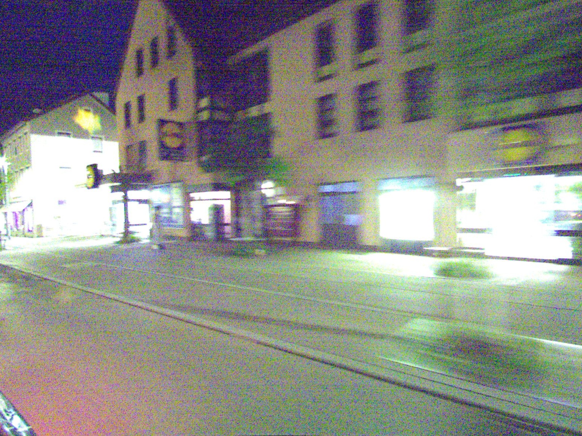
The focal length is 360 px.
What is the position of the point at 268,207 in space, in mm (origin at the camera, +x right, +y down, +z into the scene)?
(-1001, -444, 15926)

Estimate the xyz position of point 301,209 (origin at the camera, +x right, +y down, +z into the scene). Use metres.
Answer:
(0.43, -0.35, 15.25)

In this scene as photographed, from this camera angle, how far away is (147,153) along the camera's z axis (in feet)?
71.6

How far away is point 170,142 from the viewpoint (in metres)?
18.0

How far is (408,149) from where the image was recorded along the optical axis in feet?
39.2

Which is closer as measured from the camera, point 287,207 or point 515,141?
point 515,141

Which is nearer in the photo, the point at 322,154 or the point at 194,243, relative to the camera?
the point at 322,154

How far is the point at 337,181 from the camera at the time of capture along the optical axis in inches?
551

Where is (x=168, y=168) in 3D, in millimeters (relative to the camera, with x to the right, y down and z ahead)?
(-6869, -2717, 20200)

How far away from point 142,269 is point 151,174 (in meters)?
12.7

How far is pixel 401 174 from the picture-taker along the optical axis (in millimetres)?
12157

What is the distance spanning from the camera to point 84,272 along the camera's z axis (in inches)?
392

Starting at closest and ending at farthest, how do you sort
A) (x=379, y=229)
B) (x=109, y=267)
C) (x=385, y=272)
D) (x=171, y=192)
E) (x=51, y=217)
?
1. (x=385, y=272)
2. (x=109, y=267)
3. (x=379, y=229)
4. (x=171, y=192)
5. (x=51, y=217)

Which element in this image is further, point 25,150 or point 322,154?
point 25,150

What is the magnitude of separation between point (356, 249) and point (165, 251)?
7434 mm

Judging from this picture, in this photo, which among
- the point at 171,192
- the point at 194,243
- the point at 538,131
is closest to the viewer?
the point at 538,131

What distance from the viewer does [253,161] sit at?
1265cm

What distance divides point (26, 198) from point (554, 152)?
119 ft

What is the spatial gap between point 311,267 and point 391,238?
4.44 metres

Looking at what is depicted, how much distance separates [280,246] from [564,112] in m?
9.76

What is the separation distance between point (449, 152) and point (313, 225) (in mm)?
5851

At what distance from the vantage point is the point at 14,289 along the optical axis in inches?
318

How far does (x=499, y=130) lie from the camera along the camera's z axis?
9.59 metres
